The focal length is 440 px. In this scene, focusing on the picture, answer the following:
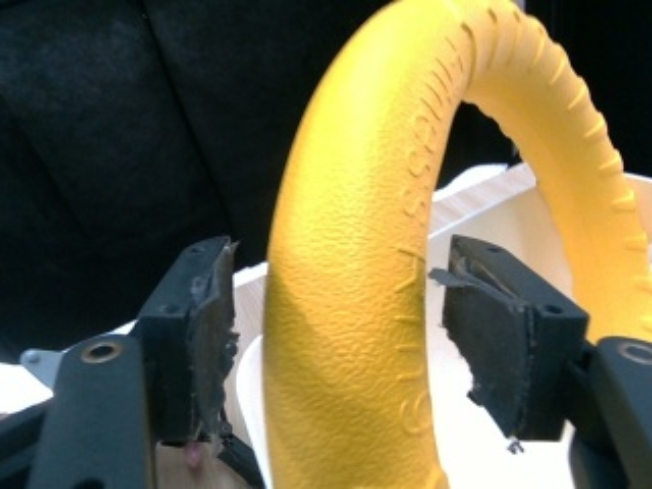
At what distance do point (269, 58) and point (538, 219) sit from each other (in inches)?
41.00

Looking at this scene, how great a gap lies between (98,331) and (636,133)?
1.628 m

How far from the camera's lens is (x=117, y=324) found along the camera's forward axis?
4.343ft

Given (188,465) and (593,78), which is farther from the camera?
(593,78)

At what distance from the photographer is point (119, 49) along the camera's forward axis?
1030 mm

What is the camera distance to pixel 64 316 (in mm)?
1256

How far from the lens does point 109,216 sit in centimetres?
116.4

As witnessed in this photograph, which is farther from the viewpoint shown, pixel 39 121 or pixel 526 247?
pixel 39 121

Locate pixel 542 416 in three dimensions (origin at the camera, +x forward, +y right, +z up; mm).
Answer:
(82, 39, -31)

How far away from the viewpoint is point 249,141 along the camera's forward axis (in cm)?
125.1

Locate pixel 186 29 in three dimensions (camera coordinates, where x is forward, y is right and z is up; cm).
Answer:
(106.9, -34.4, 53.0)

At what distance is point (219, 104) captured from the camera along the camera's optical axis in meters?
1.177

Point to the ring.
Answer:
(361, 306)

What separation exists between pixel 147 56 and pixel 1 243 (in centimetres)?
61.4

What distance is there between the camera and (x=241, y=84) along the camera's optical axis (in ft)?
3.852

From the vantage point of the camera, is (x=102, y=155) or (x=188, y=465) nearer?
(x=188, y=465)

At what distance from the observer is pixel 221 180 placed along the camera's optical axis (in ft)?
4.158

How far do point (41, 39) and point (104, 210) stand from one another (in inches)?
16.66
